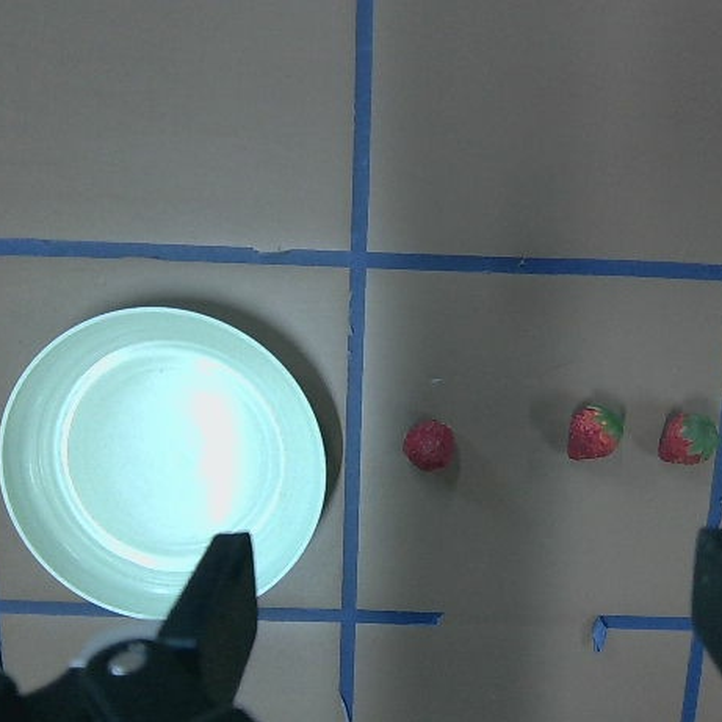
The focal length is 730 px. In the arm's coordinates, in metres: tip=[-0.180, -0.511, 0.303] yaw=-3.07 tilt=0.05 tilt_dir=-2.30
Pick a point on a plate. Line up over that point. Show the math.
Plate: at (158, 431)
Where the gripper would land: (431, 353)
Offset right in the picture ≈ -0.171 m
Offset up in the picture ≈ -0.045 m
Picture right, in the arm's axes = (cos(yaw), sin(yaw)) = (cos(-3.07), sin(-3.07)) = (-0.997, -0.072)
Picture up, in the arm's axes = (-sin(yaw), cos(yaw)) = (0.072, -0.997)
Move = offset right × picture right + offset up × picture up = -0.171 × (-0.997, -0.072) + (-0.045) × (0.072, -0.997) = (0.167, 0.057) m
New position = tip + move = (-0.180, -0.511) + (0.167, 0.057) = (-0.013, -0.454) m
Distance to move = √(0.167² + 0.057²) = 0.176 m
Lined up already (within 0.02 m)? 0.176 ≥ 0.02, so no
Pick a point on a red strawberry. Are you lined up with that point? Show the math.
Red strawberry: at (592, 434)
Where the gripper would land: (431, 353)
Offset right in the picture ≈ 0.095 m
Offset up in the picture ≈ -0.047 m
Picture right, in the arm's axes = (cos(yaw), sin(yaw)) = (cos(-3.07), sin(-3.07)) = (-0.997, -0.072)
Picture up, in the arm's axes = (-sin(yaw), cos(yaw)) = (0.072, -0.997)
Move = offset right × picture right + offset up × picture up = 0.095 × (-0.997, -0.072) + (-0.047) × (0.072, -0.997) = (-0.098, 0.040) m
New position = tip + move = (-0.180, -0.511) + (-0.098, 0.040) = (-0.278, -0.471) m
Distance to move = √((-0.098)² + 0.040²) = 0.106 m
Lined up (within 0.02 m)? 0.106 ≥ 0.02, so no
